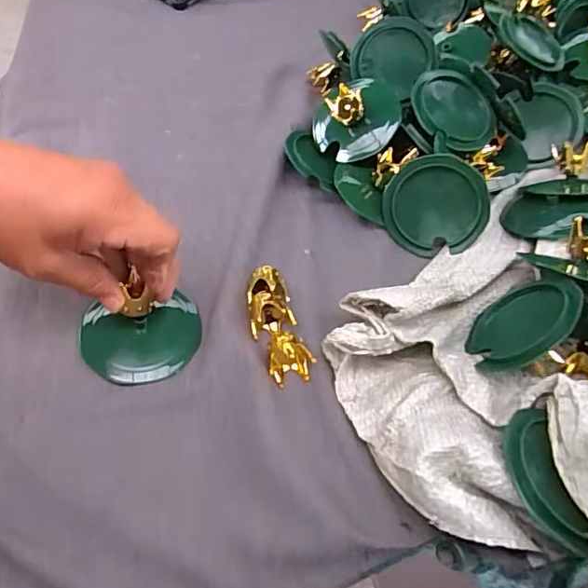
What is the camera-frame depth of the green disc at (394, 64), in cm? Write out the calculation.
Opposite edges: (360, 34), (436, 67)
True size across the line of sight ≈ 7.0 cm
Size in pixels = √((436 - 360)² + (67 - 34)²) = 83 px
Focal length ≈ 550 px
Depth = focal length · true size / size in pixels = 550 · 7.0 / 83 = 46.4 cm
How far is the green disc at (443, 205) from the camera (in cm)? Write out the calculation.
Opposite edges: (381, 205), (490, 205)
True size across the line of sight ≈ 8.1 cm
Size in pixels = 490 - 381 = 109 px
Depth = focal length · true size / size in pixels = 550 · 8.1 / 109 = 40.9 cm
